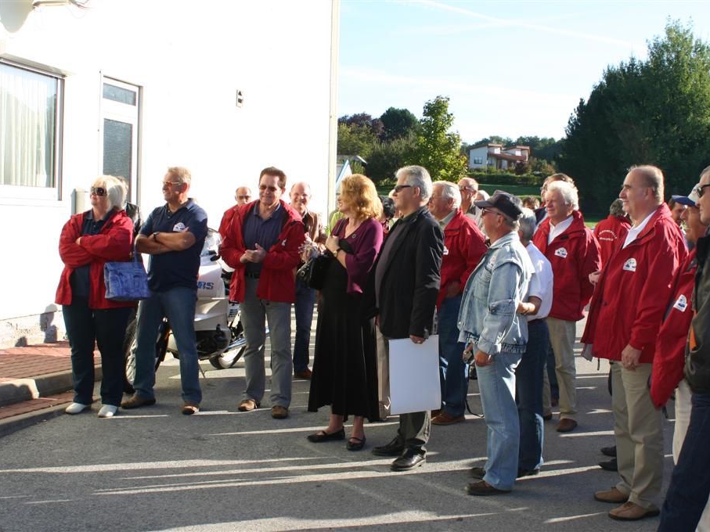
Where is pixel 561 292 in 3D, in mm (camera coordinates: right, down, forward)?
(1817, 237, 7016)

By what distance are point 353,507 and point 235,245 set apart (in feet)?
10.1

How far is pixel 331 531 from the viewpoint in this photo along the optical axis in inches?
175

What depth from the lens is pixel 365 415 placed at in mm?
6117

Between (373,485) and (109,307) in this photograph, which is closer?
(373,485)

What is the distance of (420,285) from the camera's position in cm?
559

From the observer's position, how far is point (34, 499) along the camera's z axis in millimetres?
4891

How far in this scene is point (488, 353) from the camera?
16.0 feet

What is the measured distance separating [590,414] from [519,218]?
2.97 metres

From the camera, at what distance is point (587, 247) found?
7.07 metres

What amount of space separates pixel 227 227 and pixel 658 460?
422 centimetres

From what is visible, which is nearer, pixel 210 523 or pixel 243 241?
pixel 210 523

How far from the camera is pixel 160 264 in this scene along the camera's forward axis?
7.18 m

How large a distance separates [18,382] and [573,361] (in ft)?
16.0

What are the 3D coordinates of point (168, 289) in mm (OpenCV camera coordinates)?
(-1662, 206, 7202)

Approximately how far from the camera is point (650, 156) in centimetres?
5878

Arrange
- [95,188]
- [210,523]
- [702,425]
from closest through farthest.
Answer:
[702,425] → [210,523] → [95,188]

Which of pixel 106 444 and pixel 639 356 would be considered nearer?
pixel 639 356

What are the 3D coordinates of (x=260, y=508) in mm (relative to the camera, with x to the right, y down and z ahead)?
(-566, 1453, 4810)

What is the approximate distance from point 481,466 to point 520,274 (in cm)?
160

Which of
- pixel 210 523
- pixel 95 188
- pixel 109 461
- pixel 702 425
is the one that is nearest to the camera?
pixel 702 425

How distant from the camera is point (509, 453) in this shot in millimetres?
5097

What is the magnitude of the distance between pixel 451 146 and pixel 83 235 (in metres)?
42.8
